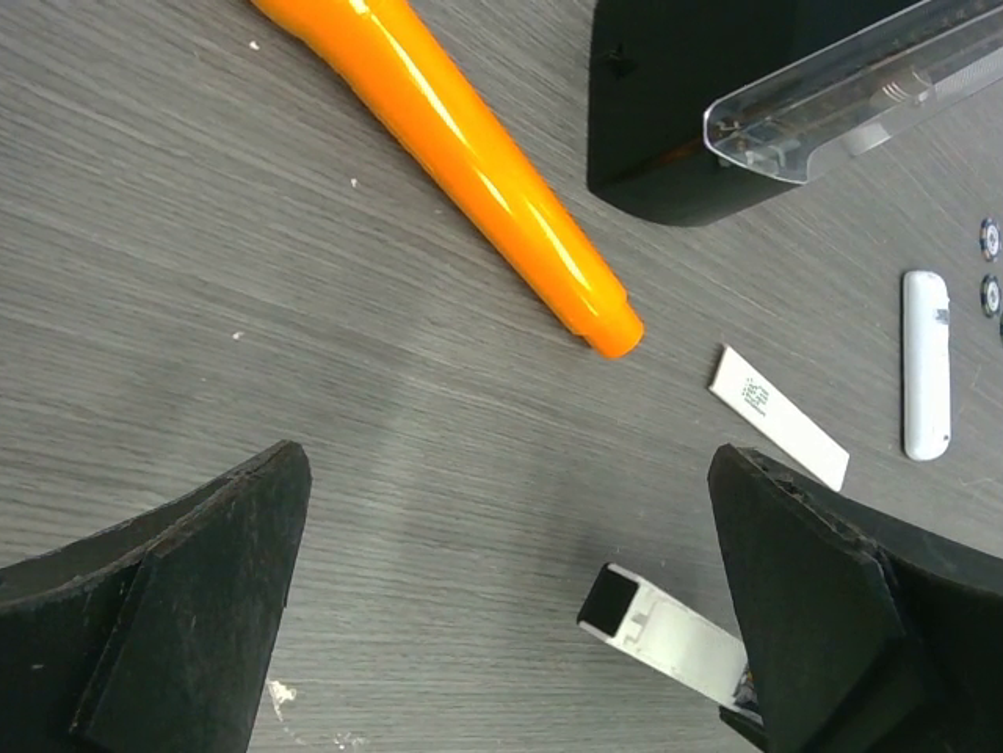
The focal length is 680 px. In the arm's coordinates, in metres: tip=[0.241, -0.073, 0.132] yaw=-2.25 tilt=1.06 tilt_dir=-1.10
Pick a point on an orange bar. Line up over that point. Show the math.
Orange bar: pixel (370, 38)
Going straight down, the gripper lands at: (323, 440)
Gap right in the image ~ -0.002 m
Gap up in the image ~ 0.132 m
Image right, in the arm's axes = (cos(yaw), sin(yaw)) = (cos(-2.25), sin(-2.25)) = (-0.628, -0.778)
Image up, in the arm's axes = (-sin(yaw), cos(yaw)) = (0.778, -0.628)
Move = gap right * image right + gap up * image up = -0.002 * (-0.628, -0.778) + 0.132 * (0.778, -0.628) = (0.104, -0.081) m
New position = tip + move = (0.241, -0.073) + (0.104, -0.081) = (0.345, -0.154) m
Distance to move = sqrt(0.104**2 + (-0.081)**2) = 0.132 m
Lined up already (within 0.02 m)? 0.132 >= 0.02, so no
